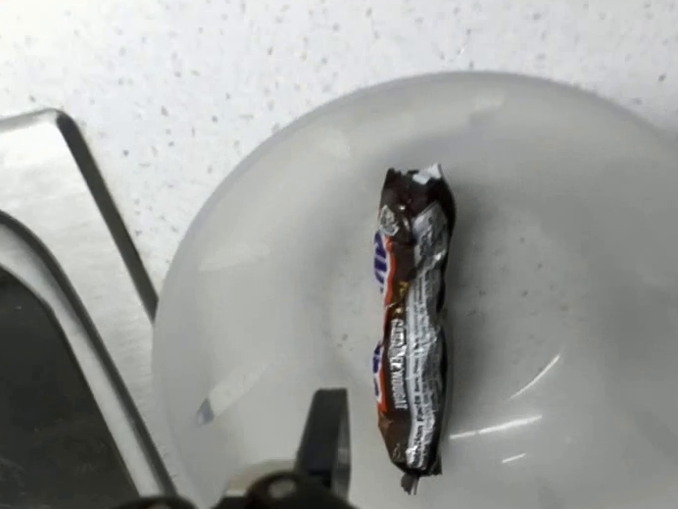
(1) How big is the candy bar along its longest side? [centimetres] No need to be exact. Leave out the unit.
Solution: 14
(2) Before the grasp: does the candy bar fit within a 5 cm grip aperture? Answer yes or no.
Solution: Yes
(3) Camera-to-candy bar range? [centimetres] No need to be exact. Leave out the unit.
Solution: 29
